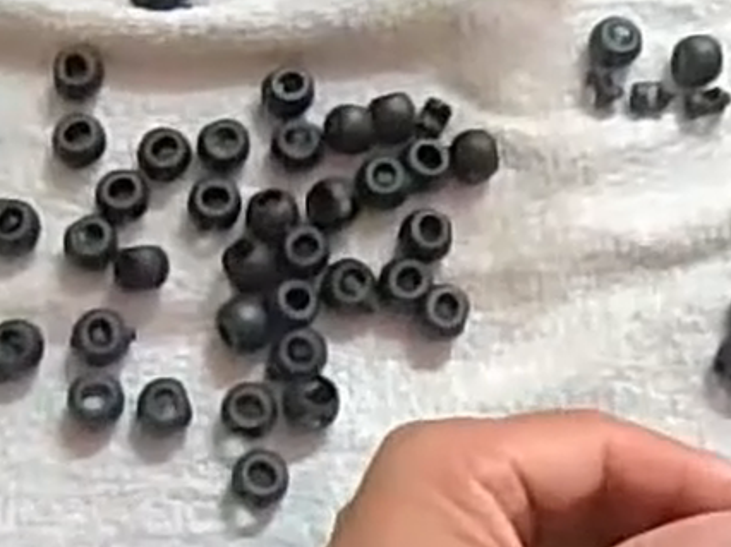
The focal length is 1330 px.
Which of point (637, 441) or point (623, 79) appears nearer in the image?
point (637, 441)

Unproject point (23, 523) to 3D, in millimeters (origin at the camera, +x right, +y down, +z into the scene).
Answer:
(-94, 69, 361)

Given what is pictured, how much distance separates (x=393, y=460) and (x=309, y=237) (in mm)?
91

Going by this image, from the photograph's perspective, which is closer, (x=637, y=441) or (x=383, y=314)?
(x=637, y=441)

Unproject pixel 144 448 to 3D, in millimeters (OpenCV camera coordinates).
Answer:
(-61, 49, 369)

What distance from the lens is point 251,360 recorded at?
1.242 ft

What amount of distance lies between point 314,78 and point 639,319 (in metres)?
0.119

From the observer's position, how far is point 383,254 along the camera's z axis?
39.1cm

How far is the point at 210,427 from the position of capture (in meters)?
0.372

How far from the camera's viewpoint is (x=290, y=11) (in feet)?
1.291

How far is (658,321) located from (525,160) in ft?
0.199

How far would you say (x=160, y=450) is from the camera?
1.213 feet

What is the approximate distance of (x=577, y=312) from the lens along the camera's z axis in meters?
0.396

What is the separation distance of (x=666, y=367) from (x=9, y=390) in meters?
0.189

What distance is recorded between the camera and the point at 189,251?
1.266 ft

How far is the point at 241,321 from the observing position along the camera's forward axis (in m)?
0.372

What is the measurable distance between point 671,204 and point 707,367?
49 millimetres

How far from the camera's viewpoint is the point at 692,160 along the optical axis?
41.5 centimetres

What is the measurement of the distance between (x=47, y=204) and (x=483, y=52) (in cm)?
13.9

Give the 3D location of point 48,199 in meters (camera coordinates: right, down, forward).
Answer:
(-0.092, -0.022, 0.383)
